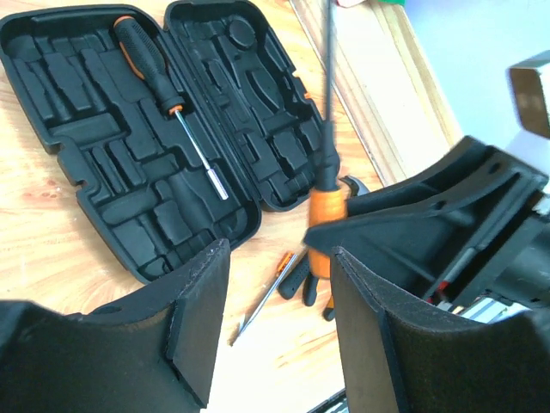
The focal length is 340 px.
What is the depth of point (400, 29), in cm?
64.3
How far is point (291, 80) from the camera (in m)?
0.428
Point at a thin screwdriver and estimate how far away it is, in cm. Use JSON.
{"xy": [143, 56], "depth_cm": 31.5}
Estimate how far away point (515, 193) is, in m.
0.166
